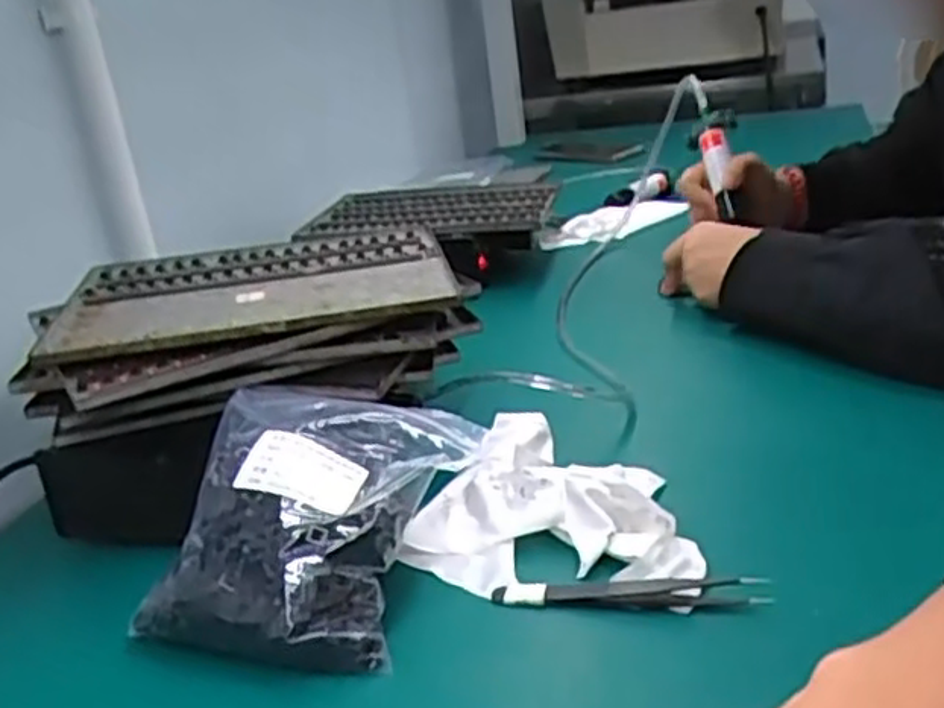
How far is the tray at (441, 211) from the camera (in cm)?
100.2
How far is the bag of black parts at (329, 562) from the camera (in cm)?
49.1
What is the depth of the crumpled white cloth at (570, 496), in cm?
54.2
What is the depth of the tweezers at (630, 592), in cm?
44.8
